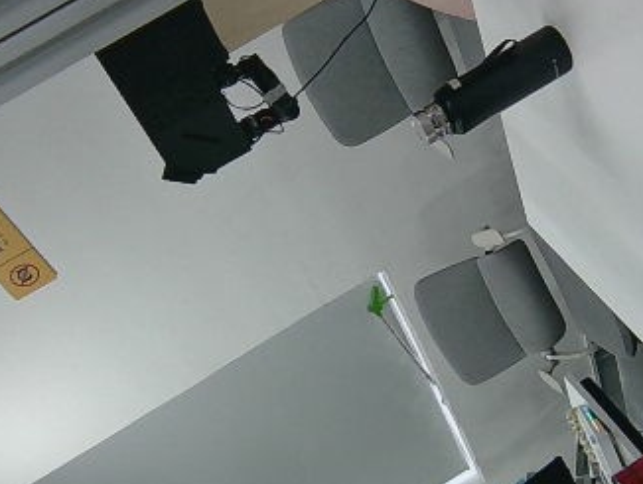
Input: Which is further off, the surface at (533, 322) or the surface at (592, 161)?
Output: The surface at (533, 322).
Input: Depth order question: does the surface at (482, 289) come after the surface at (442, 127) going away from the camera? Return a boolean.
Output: True
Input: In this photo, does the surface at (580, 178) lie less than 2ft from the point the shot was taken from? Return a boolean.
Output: False
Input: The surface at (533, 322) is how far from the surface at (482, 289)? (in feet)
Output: Around 0.7ft.
